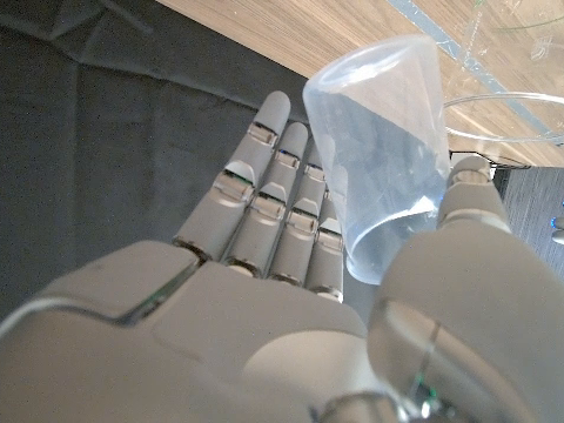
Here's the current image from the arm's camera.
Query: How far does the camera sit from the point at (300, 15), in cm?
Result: 33.7 cm
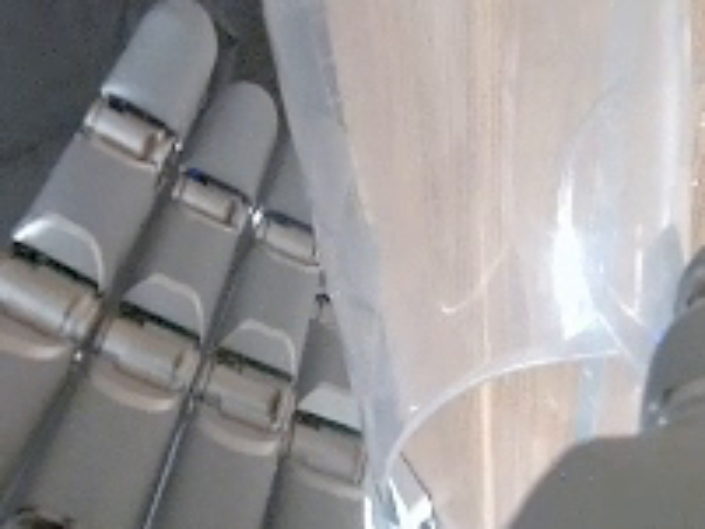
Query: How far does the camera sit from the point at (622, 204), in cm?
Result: 11.1 cm
